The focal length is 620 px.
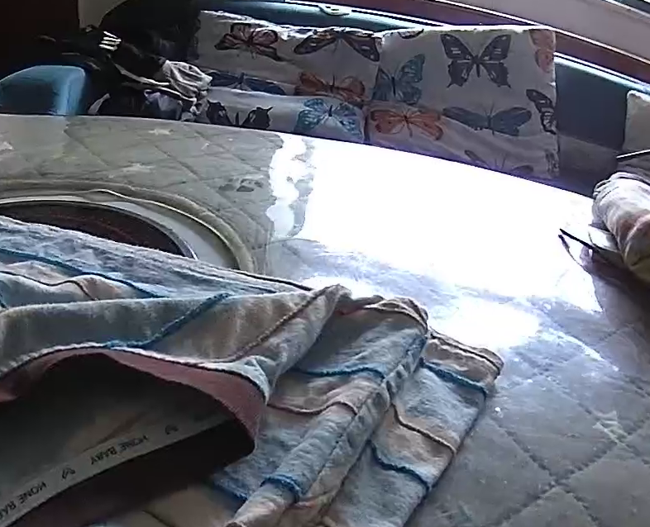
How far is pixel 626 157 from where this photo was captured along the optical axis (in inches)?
72.53

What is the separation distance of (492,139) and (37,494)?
1.857 meters

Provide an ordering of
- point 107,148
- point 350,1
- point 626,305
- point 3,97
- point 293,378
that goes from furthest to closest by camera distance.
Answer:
point 350,1 → point 3,97 → point 107,148 → point 626,305 → point 293,378

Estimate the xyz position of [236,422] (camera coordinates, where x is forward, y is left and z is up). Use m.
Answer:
(0.179, 0.026, -0.048)

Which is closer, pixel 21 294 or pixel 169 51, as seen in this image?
pixel 21 294

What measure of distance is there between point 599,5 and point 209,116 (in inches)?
72.06

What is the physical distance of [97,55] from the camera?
159.1 cm

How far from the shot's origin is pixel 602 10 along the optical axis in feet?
7.778

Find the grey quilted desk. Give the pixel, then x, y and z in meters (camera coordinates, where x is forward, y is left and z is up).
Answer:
(635, 446), at (0.261, -0.153, -0.078)

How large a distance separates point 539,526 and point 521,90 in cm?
182.4

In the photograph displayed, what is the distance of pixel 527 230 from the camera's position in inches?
18.78

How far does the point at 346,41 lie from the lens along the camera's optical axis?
185.6cm

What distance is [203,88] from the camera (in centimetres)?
172.5

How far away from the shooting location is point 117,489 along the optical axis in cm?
15.5

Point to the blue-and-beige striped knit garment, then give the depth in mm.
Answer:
(23,339), 182 mm

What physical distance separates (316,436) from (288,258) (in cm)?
18.8

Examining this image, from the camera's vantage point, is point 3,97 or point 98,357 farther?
point 3,97

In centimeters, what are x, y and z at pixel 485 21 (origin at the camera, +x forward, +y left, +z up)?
(226.4, -65.3, 98.3)

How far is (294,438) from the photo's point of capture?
0.190 m
